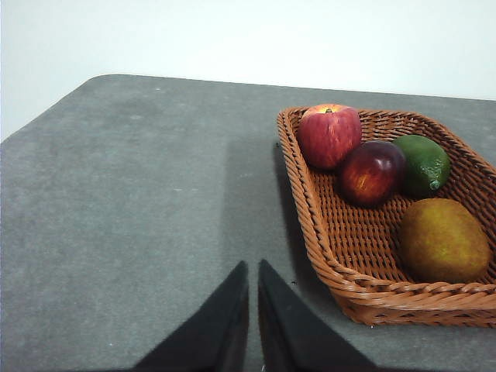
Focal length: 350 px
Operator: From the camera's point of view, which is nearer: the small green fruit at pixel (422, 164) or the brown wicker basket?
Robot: That would be the brown wicker basket.
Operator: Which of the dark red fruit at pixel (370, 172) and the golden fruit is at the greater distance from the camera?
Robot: That would be the dark red fruit.
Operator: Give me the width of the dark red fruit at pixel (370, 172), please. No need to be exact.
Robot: About 0.07 meters.
